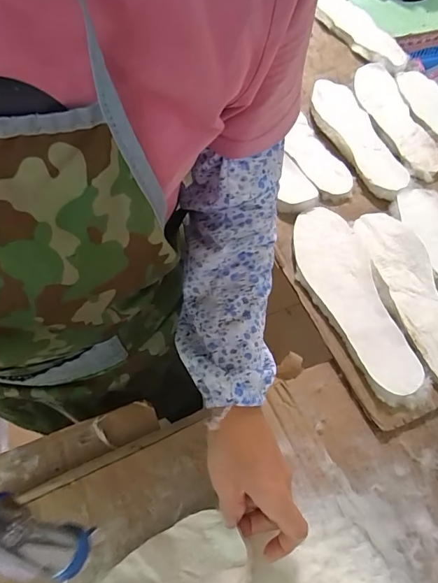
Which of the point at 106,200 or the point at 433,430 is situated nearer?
the point at 106,200

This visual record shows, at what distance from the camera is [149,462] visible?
38.8cm

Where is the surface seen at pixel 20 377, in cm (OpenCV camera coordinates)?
(-17.7, 7.6, 37.4)

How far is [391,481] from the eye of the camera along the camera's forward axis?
0.422 m

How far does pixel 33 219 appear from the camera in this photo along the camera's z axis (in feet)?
0.665

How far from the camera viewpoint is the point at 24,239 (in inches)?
8.08

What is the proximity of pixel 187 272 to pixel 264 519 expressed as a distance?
0.728 feet

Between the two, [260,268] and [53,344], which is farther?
[260,268]

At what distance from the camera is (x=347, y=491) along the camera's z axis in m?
0.381

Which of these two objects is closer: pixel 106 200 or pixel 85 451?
pixel 106 200

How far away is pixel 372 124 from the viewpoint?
66.9 centimetres

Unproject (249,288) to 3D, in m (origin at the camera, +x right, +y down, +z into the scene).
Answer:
(0.026, -0.003, 0.347)

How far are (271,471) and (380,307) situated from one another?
268 mm

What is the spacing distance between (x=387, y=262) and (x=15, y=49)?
1.602 feet

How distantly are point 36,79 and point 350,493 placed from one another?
398mm

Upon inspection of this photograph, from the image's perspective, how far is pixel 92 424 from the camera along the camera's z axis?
0.430m

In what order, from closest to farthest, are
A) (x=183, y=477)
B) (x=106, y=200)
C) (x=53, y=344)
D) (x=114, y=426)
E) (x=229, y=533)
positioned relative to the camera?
(x=106, y=200), (x=53, y=344), (x=229, y=533), (x=183, y=477), (x=114, y=426)

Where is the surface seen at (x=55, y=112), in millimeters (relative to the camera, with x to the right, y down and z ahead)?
(-69, -76, 173)

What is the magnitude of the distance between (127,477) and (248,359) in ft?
0.537

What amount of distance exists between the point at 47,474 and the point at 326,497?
0.881ft

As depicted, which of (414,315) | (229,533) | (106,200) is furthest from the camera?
(414,315)

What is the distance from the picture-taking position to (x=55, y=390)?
465 mm

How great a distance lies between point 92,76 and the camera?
17.2cm
